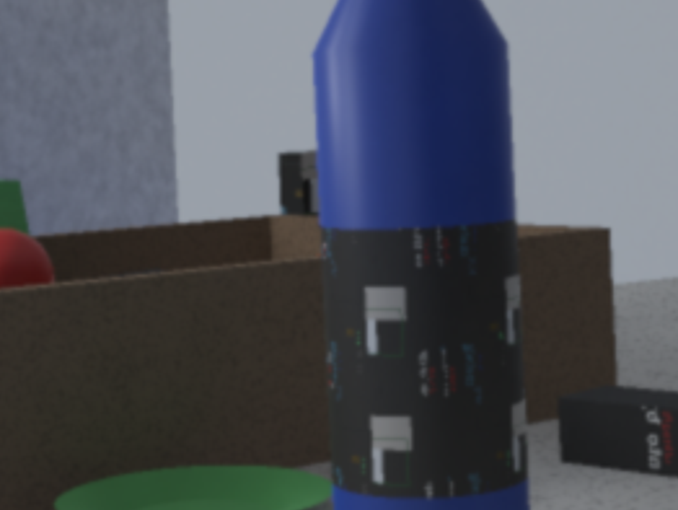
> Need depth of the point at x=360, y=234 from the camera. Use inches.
~29.6 inches
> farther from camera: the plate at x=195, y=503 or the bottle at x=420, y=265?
the plate
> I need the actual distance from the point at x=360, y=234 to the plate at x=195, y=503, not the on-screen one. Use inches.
~9.4 inches
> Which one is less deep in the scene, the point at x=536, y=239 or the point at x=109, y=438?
the point at x=109, y=438
